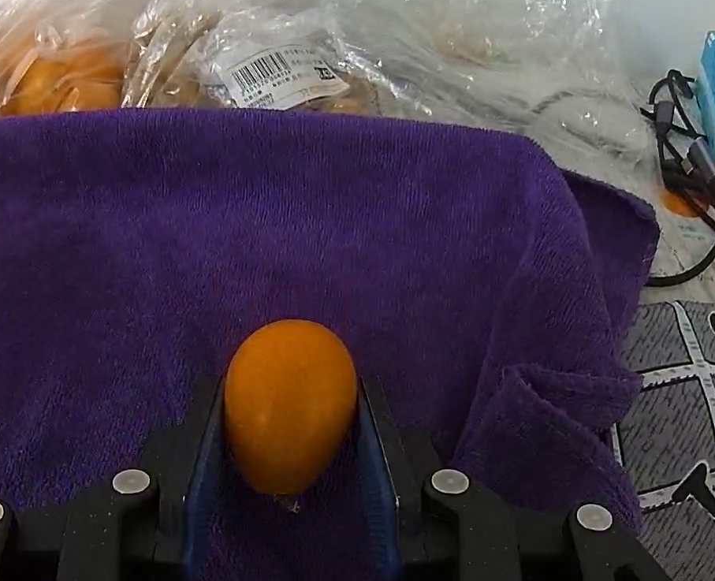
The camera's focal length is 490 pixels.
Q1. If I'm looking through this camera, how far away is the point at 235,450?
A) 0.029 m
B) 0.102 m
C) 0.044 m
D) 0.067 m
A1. B) 0.102 m

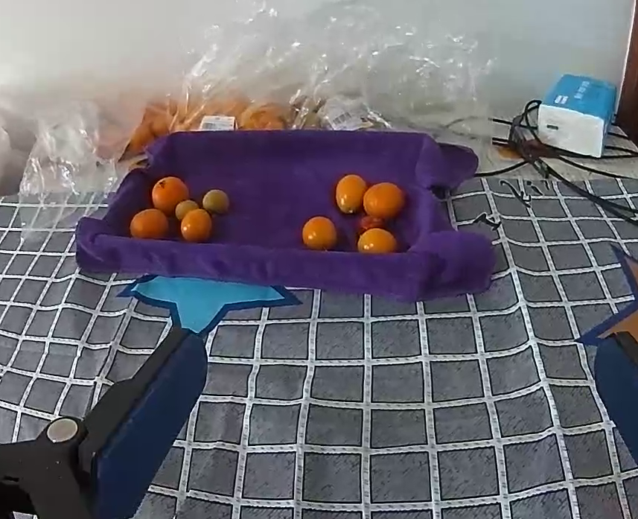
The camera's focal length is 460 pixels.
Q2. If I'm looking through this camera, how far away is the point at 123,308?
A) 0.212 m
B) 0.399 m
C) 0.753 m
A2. B) 0.399 m

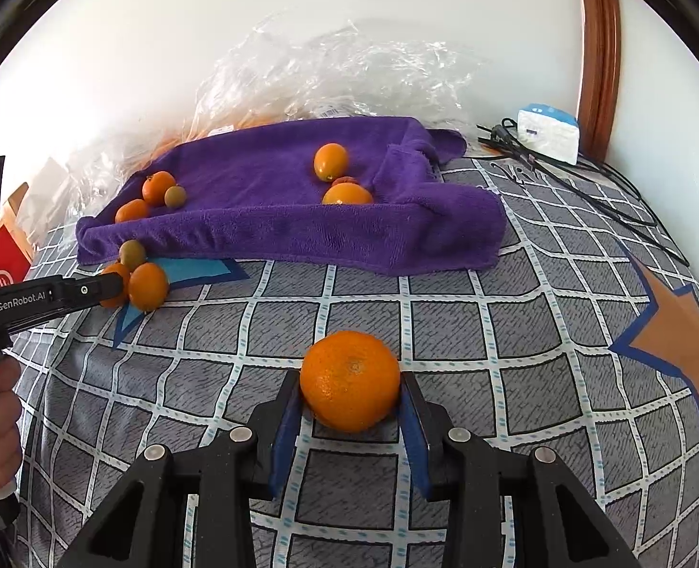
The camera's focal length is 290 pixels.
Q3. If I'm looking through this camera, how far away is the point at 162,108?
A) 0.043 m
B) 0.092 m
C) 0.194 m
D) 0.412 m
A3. D) 0.412 m

